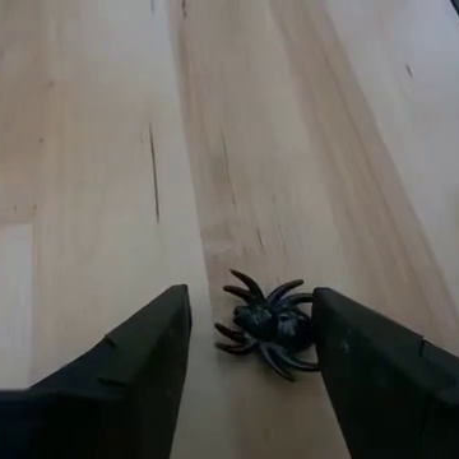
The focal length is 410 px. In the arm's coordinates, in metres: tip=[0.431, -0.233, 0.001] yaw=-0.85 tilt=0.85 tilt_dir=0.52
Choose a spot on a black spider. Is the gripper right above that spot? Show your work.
Black spider: at (268, 328)
Going straight down, the gripper lands at: (249, 308)
Error right in the image: about 0.005 m
Error up in the image: about -0.005 m
Image right, in the arm's axes = (cos(yaw), sin(yaw)) = (cos(-0.85), sin(-0.85)) = (0.660, -0.751)
Image up, in the arm's axes = (-sin(yaw), cos(yaw)) = (0.751, 0.660)
Move = error right * image right + error up * image up = 0.005 * (0.660, -0.751) + (-0.005) * (0.751, 0.660) = (0.000, -0.007) m
Target = tip + move = (0.431, -0.233) + (0.000, -0.007) = (0.431, -0.240) m
Distance to move = sqrt(0.000^2 + (-0.007)^2) = 0.007 m
Lined up (within 0.02 m)? 0.007 < 0.02, so yes
